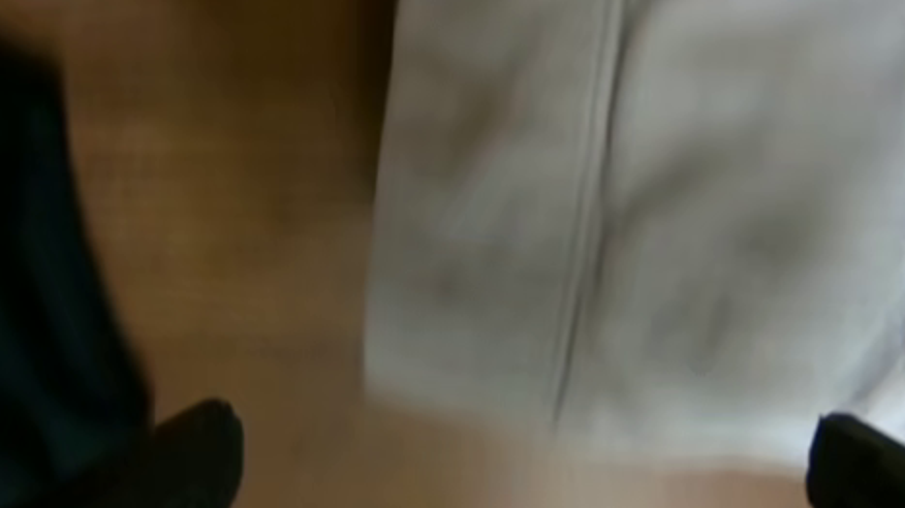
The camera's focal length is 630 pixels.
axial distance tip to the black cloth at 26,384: 6.9 centimeters.
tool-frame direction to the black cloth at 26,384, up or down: Down.
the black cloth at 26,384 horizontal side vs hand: Left.
